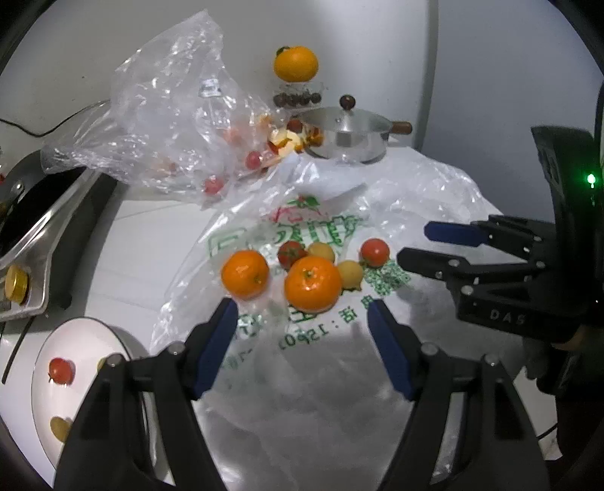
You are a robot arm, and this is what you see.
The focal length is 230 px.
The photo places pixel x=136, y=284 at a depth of 20.4 cm.
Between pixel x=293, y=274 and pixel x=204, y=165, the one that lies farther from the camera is pixel x=204, y=165.
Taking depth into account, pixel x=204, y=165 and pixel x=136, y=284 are 17.1 cm apart.
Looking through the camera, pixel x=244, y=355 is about 15.9 cm away.
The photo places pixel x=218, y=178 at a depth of 28.9 cm.
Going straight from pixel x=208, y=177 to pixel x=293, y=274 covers 19.8 cm.
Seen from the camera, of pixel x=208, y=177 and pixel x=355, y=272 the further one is pixel x=208, y=177.
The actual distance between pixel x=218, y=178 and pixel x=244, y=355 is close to 22.7 cm.
